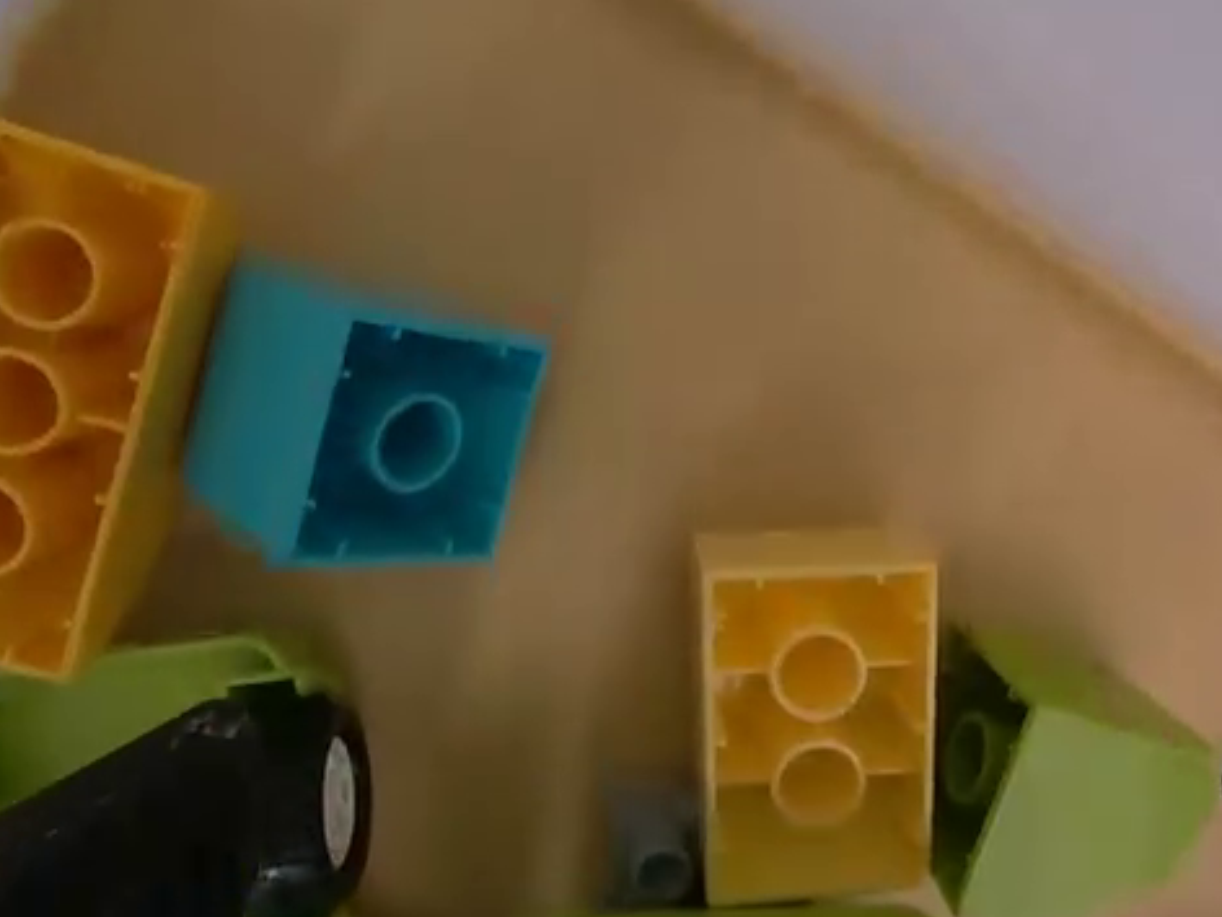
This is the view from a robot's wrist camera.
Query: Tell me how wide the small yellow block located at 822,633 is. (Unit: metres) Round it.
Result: My estimate is 0.03 metres.
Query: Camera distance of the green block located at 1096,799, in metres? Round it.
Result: Estimated at 0.14 metres.
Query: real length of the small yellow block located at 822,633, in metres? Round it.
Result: It's 0.05 metres long.
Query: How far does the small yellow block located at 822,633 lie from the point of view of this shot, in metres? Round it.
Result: Around 0.14 metres.
